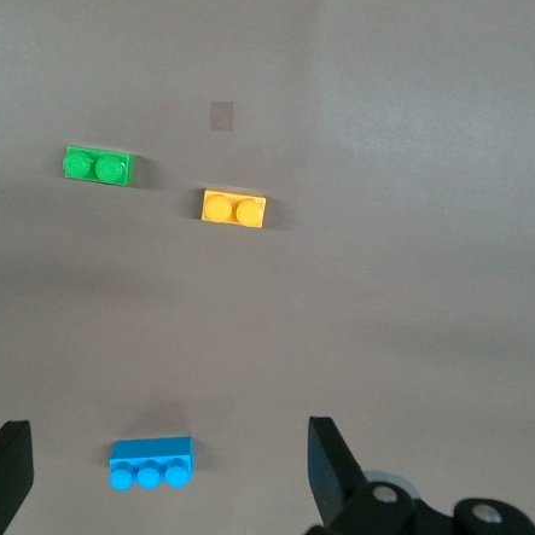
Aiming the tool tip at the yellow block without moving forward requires 4.9 cm to the right and 7.6 cm up.
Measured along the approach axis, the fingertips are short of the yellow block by 30.6 cm.
